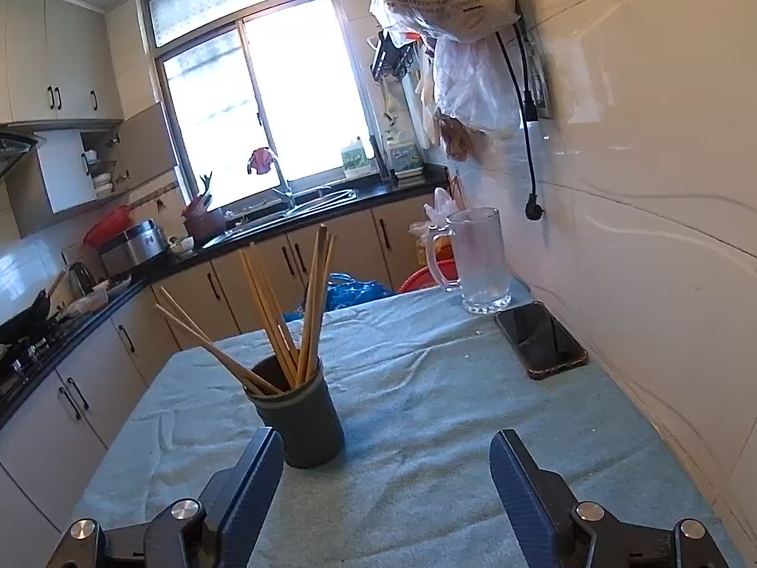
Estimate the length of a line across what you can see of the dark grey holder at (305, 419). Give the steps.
True size ≈ 12.2 cm
Opposite edges: (275, 356), (313, 466)
Size in pixels = √((313 − 275)² + (466 − 356)²) = 116 px
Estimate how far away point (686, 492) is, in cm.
21.9
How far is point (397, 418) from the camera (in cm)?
41.3
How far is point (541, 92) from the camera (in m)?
0.513
